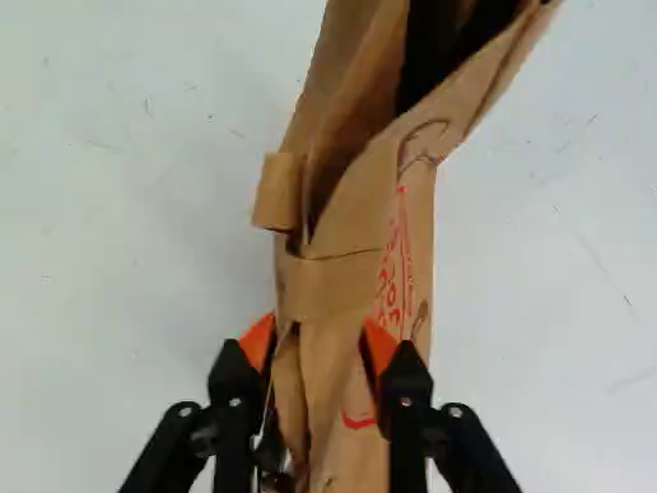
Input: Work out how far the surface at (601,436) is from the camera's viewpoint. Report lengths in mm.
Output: About 444 millimeters.
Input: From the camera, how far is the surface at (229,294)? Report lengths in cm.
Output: About 38 centimeters.
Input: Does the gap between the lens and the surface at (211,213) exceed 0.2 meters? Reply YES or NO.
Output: YES.
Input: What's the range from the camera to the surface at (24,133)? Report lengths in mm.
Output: About 345 millimeters.
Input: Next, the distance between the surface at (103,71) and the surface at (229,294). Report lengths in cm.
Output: About 29 centimeters.
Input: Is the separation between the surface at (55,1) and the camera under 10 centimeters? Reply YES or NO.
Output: NO.
